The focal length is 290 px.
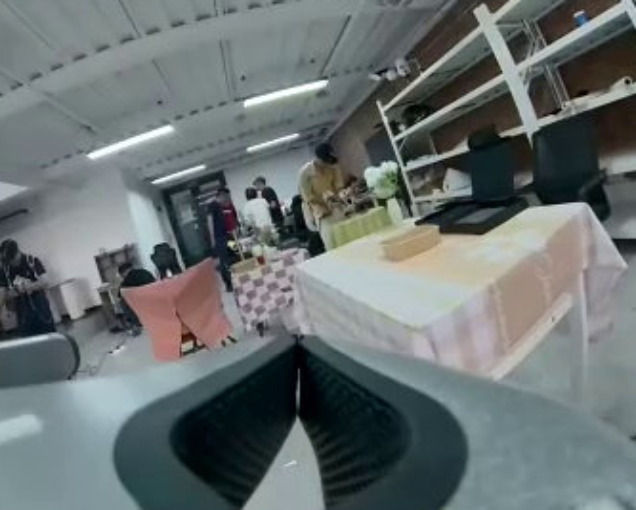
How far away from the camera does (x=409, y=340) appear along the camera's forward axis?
1.501 ft

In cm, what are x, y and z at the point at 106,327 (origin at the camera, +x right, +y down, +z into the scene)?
(-378.7, 147.8, 455.2)

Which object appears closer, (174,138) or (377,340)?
(377,340)

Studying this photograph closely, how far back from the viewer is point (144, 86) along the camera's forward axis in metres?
2.59

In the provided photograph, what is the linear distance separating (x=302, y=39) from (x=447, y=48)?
1.74 metres

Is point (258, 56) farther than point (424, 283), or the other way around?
point (258, 56)

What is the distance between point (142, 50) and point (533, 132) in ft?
10.51

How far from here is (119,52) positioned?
1.77 metres

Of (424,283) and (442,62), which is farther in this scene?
(442,62)

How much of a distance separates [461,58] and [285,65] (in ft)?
7.51

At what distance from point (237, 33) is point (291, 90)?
1.38 m

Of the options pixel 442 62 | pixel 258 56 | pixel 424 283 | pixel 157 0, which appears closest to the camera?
pixel 424 283

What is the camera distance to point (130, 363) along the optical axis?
2.89 m

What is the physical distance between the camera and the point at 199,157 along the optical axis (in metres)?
5.31

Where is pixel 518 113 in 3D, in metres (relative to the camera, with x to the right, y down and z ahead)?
(1.983, -1.274, 2.258)

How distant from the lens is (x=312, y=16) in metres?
2.14

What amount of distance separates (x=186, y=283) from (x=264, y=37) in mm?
2670

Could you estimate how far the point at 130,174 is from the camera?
5053 mm

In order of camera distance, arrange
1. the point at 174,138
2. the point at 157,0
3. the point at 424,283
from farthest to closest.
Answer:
the point at 174,138
the point at 157,0
the point at 424,283

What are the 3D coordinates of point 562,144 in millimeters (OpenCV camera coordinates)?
(1526, -602, 1391)

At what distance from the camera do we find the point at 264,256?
2322 mm

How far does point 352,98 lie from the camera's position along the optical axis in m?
5.15

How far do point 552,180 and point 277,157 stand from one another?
5202mm
